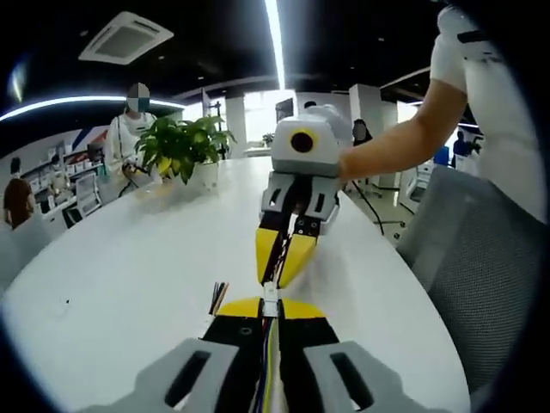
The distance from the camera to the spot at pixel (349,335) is 5.8 in.
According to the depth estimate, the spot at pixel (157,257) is 11.4 in from the camera.
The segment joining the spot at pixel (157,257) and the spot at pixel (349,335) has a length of 13.2 in.
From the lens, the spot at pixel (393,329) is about 5.4 in away.
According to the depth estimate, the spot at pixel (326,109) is 7.2 in from the camera.
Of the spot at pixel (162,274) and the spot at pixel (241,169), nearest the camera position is the spot at pixel (162,274).
